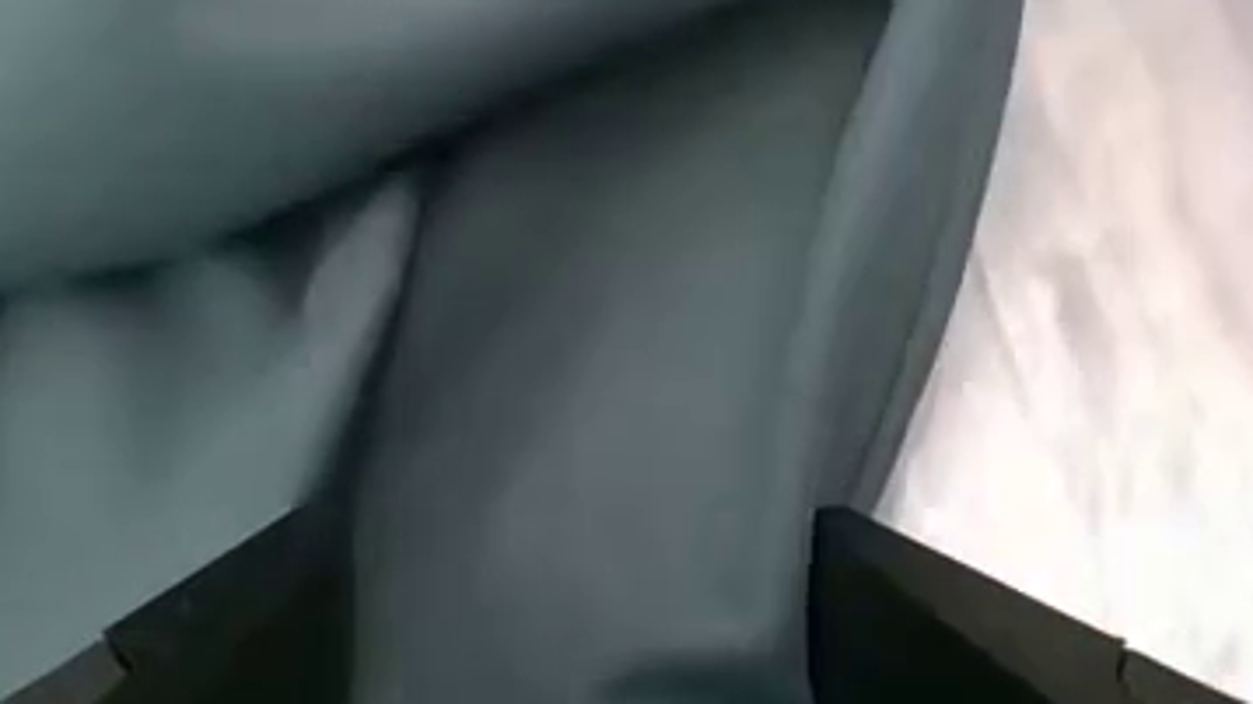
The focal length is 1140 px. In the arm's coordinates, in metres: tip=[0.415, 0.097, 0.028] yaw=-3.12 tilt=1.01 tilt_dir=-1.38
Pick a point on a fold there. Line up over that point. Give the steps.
Fold there: pixel (600, 425)
Going straight down, the gripper lands at: (587, 587)
Error right in the image: about 0.003 m
Error up in the image: about 0.017 m
Image right, in the arm's axes = (cos(yaw), sin(yaw)) = (cos(-3.12), sin(-3.12)) = (-1.000, -0.022)
Image up, in the arm's axes = (-sin(yaw), cos(yaw)) = (0.022, -1.000)
Move = error right * image right + error up * image up = 0.003 * (-1.000, -0.022) + 0.017 * (0.022, -1.000) = (-0.003, -0.017) m
Target = tip + move = (0.415, 0.097) + (-0.003, -0.017) = (0.412, 0.080) m
Distance to move = sqrt((-0.003)^2 + (-0.017)^2) = 0.017 m
Lined up already (within 0.02 m)? 0.017 < 0.02, so yes
